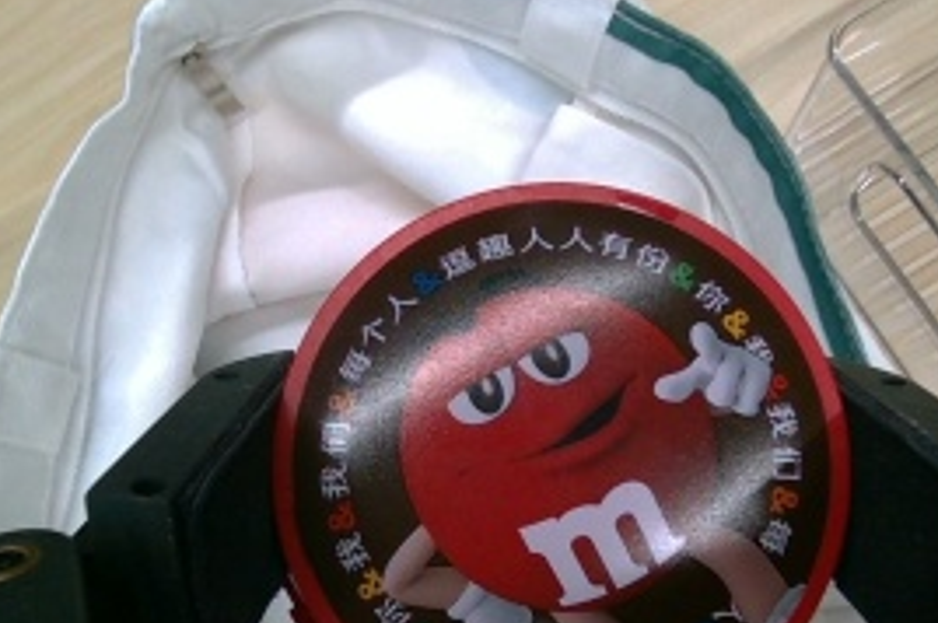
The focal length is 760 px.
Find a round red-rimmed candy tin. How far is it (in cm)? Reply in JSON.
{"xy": [565, 474], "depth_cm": 7.9}
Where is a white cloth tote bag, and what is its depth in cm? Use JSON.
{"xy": [334, 106], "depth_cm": 25.3}
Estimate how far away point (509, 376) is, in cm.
8.0
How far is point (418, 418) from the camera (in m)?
0.080
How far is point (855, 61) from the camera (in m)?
0.281
